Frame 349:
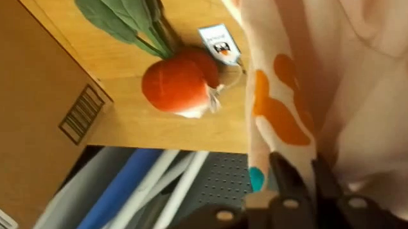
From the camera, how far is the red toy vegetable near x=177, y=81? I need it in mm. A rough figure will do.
Approx. 471 millimetres.
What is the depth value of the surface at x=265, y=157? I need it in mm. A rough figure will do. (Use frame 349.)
Approx. 169 millimetres.
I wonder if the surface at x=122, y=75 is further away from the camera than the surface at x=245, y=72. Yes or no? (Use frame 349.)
Yes.
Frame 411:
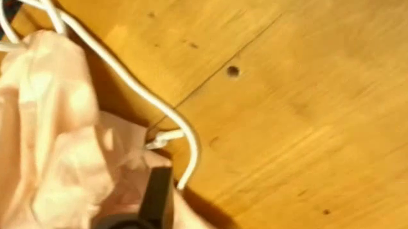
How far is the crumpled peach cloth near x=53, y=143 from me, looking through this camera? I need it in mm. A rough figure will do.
Approx. 359 millimetres.
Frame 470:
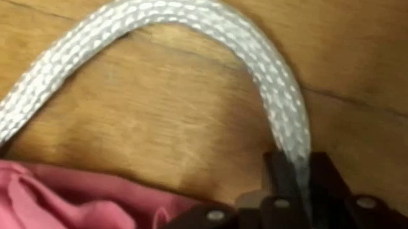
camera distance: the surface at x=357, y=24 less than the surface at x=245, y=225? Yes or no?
No.
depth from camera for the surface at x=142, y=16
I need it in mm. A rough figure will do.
Approx. 173 millimetres.
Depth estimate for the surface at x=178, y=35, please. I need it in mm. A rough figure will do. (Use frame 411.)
Approx. 337 millimetres.
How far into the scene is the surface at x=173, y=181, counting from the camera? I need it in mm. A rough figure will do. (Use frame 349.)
Approx. 1411 millimetres.
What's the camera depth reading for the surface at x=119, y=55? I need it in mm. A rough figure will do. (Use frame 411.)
Approx. 367 millimetres.
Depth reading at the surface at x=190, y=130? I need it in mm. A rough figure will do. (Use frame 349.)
Approx. 651 millimetres.
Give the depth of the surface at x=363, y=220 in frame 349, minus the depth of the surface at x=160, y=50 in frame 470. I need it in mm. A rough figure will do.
-62 millimetres.
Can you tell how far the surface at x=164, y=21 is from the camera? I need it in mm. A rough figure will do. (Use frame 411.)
Approx. 335 millimetres.
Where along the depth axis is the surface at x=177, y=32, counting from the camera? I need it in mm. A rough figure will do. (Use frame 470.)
Approx. 180 millimetres.
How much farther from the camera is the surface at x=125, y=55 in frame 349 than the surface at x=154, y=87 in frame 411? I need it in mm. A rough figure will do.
201 millimetres.
